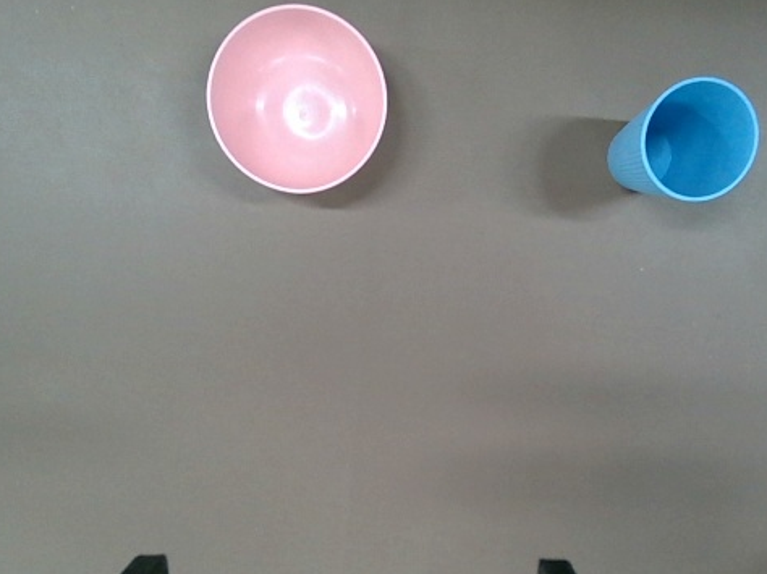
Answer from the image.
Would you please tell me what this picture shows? The picture shows a pink bowl and a blue cup set apart on a plain grey surface, with two dark tips just visible at the bottom edge.
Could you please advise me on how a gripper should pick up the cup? Please grip it gently by its sides or rim, without squeezing hard enough to deform it.
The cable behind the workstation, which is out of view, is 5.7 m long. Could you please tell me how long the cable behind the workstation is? The cable behind the workstation is 5.7 m long.
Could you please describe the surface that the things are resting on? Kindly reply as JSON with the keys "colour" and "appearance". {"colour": "grey", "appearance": "plain and flat"}
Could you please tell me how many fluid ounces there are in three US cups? There are 24 US fluid ounces in three US cups.
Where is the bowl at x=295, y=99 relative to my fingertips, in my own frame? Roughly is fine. left 3 inches, up 9 inches and forward 15 inches
